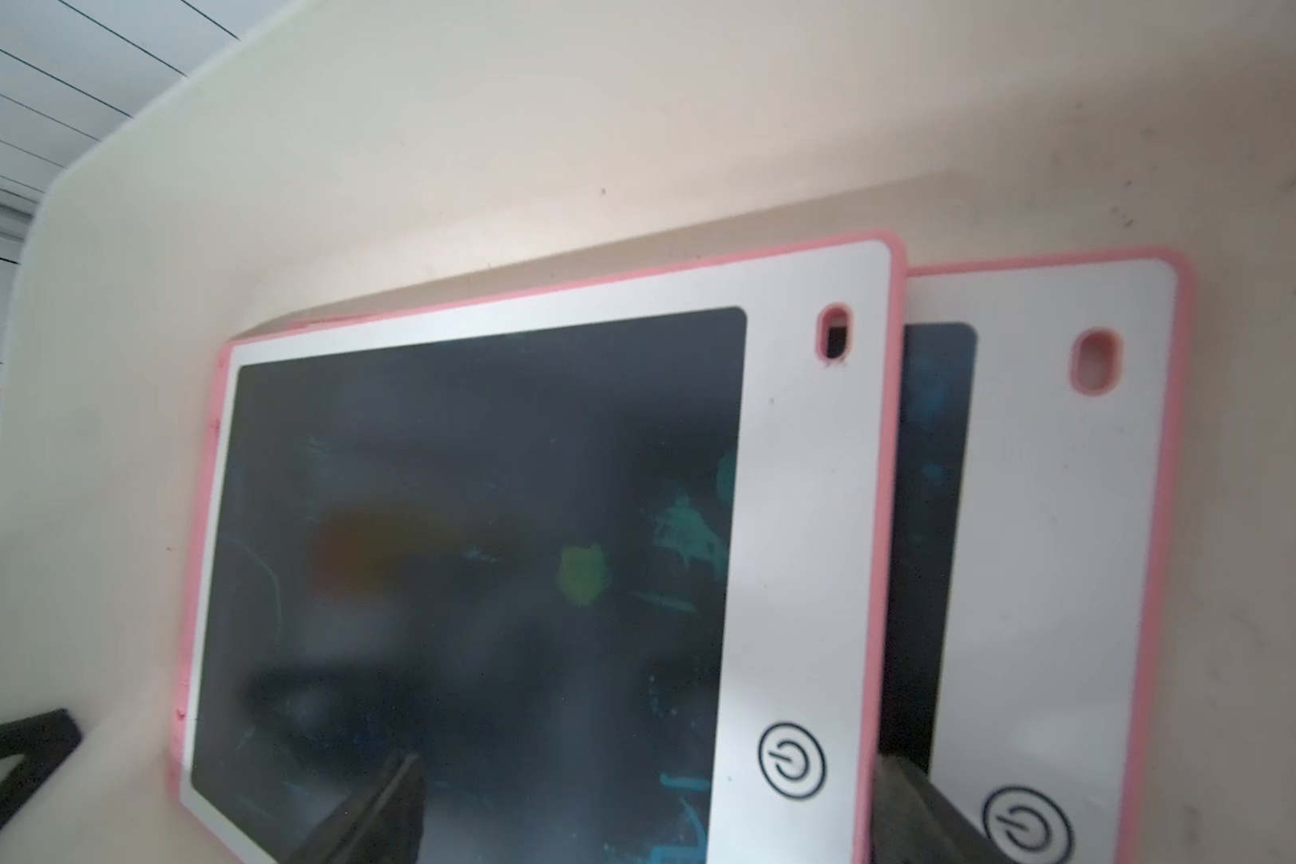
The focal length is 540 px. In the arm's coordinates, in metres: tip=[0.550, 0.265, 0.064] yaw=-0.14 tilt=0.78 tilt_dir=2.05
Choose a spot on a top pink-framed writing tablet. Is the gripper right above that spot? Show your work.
Top pink-framed writing tablet: pixel (478, 543)
Spot straight below the gripper: (679, 765)
Offset right in the picture ≈ -0.060 m
Offset up in the picture ≈ 0.041 m
Picture right, in the arm's axes = (cos(yaw), sin(yaw)) = (cos(-0.14), sin(-0.14)) = (0.990, -0.140)
Picture up, in the arm's axes = (-sin(yaw), cos(yaw)) = (0.140, 0.990)
Move = offset right × picture right + offset up × picture up = -0.060 × (0.990, -0.140) + 0.041 × (0.140, 0.990) = (-0.054, 0.049) m
Target = tip + move = (0.550, 0.265) + (-0.054, 0.049) = (0.496, 0.314) m
Length of the move = √((-0.054)² + 0.049²) = 0.073 m
Lined up (within 0.02 m)? 0.073 ≥ 0.02, so no
